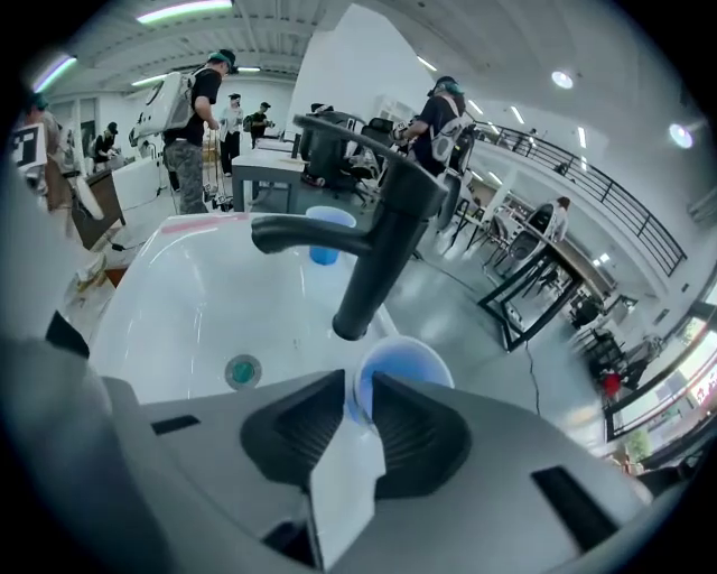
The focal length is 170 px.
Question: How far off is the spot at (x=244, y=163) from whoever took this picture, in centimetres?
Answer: 68.6 cm

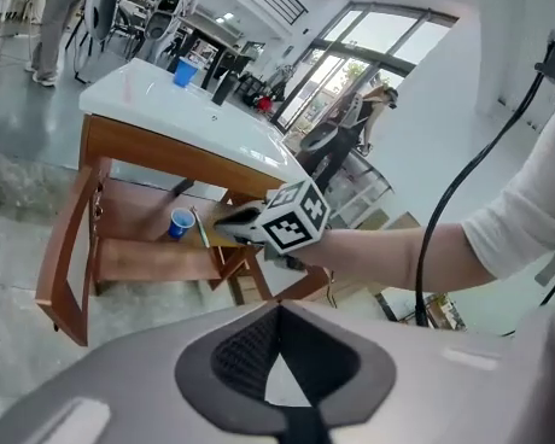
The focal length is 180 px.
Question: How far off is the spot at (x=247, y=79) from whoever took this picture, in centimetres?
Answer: 419.0 cm

